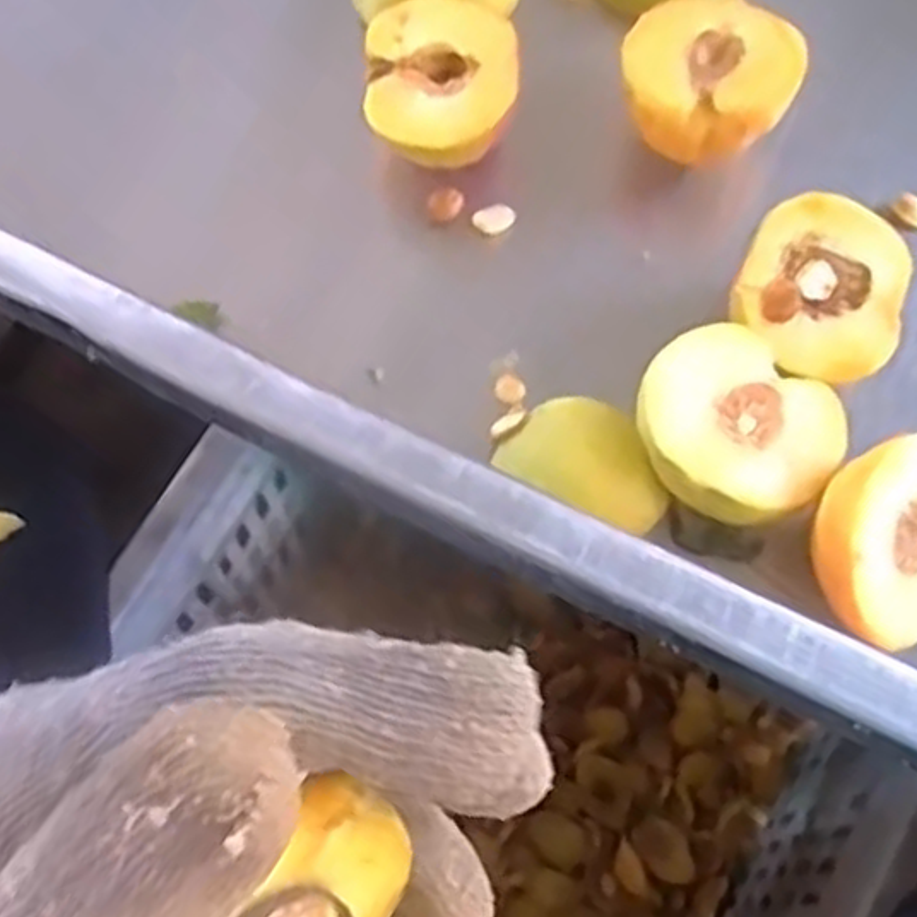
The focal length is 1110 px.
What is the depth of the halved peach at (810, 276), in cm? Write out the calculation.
Endpoints: (821, 191), (821, 382)
Real span ≈ 6.5 cm
Span in pixels = 382 − 191 = 191 px
Distance = focal length × real span ÷ span in pixels = 1110 × 6.5 ÷ 191 = 37.8 cm
